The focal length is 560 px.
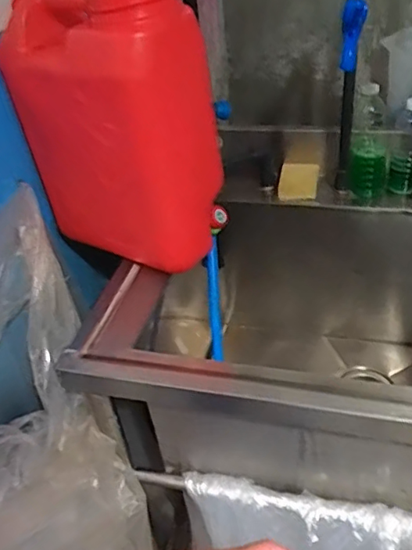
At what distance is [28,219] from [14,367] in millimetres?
277

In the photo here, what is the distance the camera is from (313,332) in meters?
1.380

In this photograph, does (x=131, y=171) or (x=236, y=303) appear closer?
(x=131, y=171)

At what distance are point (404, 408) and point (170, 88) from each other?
0.537m

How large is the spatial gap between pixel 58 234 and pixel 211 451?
19.33 inches

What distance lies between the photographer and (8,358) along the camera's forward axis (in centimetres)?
101.6

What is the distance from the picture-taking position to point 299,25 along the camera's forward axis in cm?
117.1

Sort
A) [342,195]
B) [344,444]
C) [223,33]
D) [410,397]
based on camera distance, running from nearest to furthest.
[410,397] < [344,444] < [342,195] < [223,33]

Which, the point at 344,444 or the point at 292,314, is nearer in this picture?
the point at 344,444

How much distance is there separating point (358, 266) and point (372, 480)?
49.6 centimetres

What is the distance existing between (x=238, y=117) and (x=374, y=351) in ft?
2.006

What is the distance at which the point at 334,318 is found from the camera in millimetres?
1347

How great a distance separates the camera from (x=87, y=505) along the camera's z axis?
836mm

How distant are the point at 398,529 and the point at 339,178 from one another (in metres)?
0.630

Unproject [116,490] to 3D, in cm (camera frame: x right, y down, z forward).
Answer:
(-14.5, 34.7, 89.8)

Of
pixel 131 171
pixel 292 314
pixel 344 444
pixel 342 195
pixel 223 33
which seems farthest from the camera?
pixel 292 314

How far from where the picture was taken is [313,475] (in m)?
0.941

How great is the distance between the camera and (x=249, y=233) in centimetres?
127.6

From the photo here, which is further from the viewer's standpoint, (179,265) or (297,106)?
(297,106)

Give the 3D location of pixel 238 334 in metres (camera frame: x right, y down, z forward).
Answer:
(0.083, 0.151, 1.413)

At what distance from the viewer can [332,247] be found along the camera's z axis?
1261mm

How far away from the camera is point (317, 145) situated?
45.47 inches

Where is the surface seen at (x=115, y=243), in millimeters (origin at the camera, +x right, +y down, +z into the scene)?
(-157, -54, 968)
